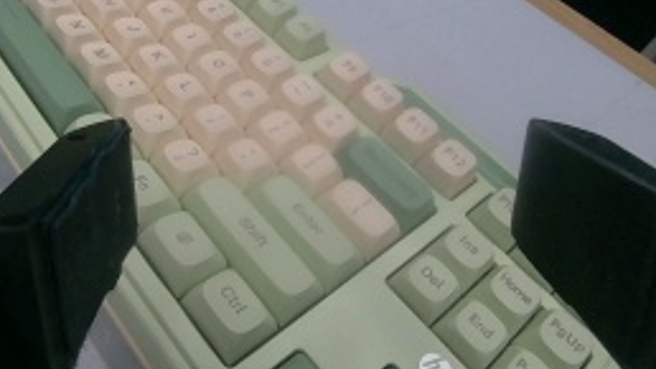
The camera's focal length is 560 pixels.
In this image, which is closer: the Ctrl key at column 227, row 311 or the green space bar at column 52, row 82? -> Should be the Ctrl key.
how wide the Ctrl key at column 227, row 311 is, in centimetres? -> It's about 1.7 centimetres across.
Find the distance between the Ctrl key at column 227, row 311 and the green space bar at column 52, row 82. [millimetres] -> I'd say 101 millimetres.
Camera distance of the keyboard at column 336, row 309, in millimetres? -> Close to 164 millimetres.
